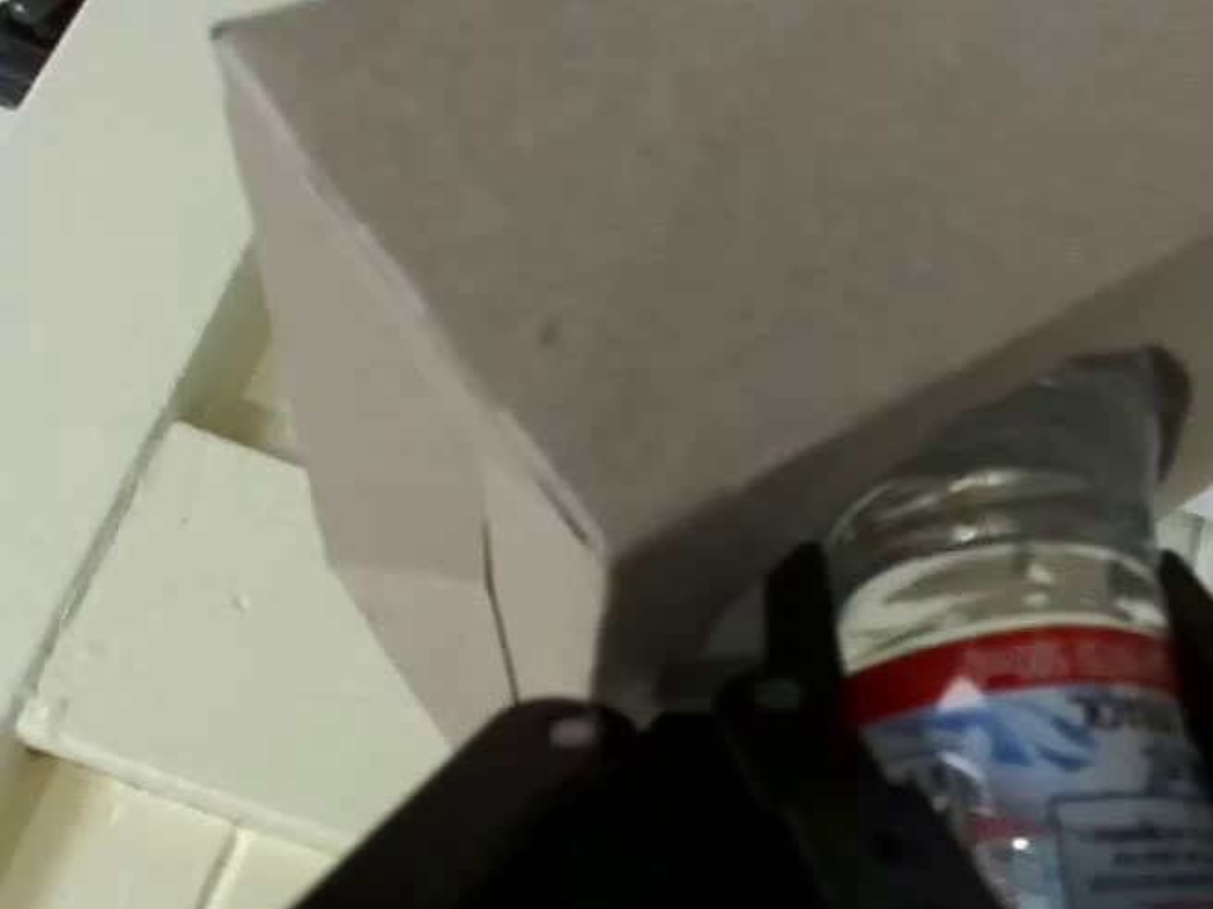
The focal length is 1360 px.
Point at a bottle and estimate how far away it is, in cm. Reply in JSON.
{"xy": [1010, 695], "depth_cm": 12.8}
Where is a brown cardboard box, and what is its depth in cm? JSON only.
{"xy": [960, 104], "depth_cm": 15.4}
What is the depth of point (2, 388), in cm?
40.1
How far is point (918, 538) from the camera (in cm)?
14.1
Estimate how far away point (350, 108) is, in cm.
14.2
